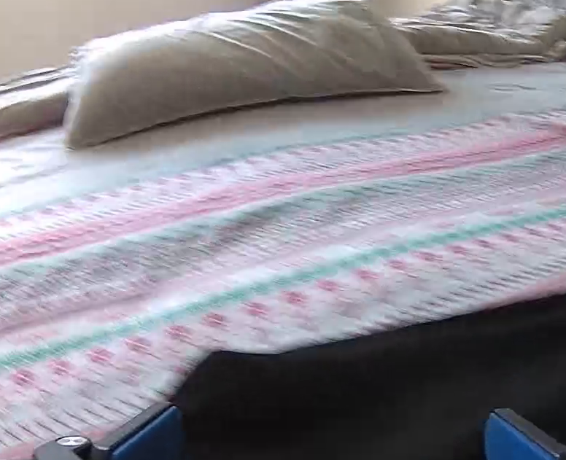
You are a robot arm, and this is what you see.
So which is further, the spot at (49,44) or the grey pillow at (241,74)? the spot at (49,44)
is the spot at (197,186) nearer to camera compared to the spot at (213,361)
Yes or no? no
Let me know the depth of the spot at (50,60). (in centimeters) 228.2 cm
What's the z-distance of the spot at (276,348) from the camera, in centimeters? 30.6 cm
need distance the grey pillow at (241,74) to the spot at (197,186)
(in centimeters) 33.8 cm
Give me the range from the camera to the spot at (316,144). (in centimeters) 64.5 cm
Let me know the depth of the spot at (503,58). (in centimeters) 113.8 cm
